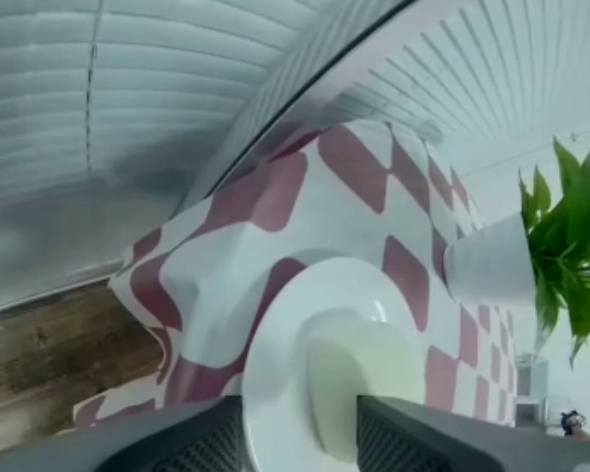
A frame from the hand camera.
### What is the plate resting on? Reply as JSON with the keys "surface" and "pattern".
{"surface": "cloth", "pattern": "red and white checks"}

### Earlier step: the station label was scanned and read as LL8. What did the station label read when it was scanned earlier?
LL8

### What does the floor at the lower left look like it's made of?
Wood

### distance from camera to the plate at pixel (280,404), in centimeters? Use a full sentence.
The depth of the plate at pixel (280,404) is 10.7 cm.

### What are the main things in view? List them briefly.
Plate with a pale object, potted plant, checkered cloth, blinds, gripper fingers

